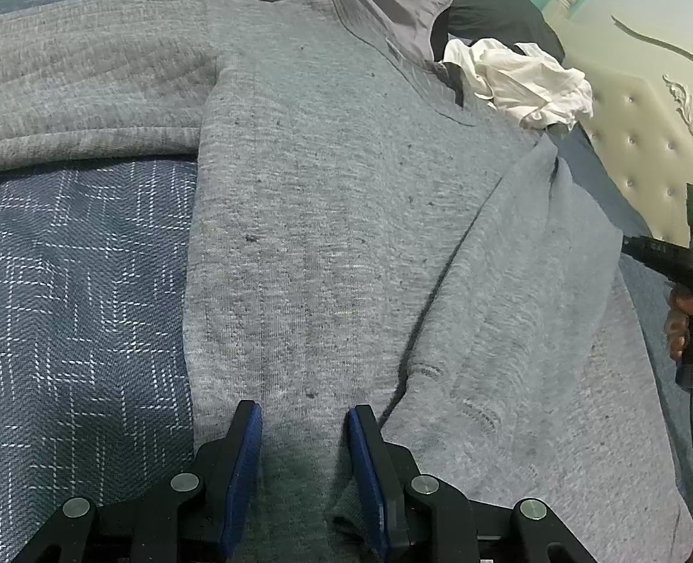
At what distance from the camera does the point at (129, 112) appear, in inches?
4.6

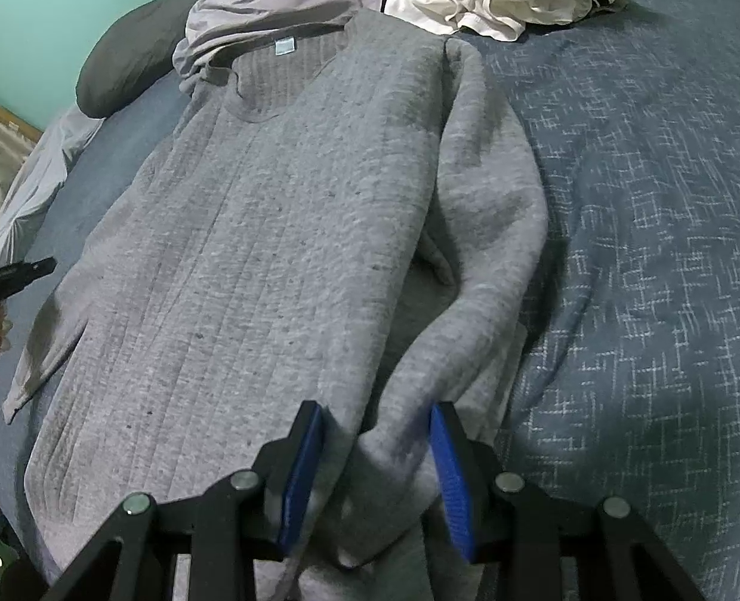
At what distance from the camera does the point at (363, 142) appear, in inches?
6.4

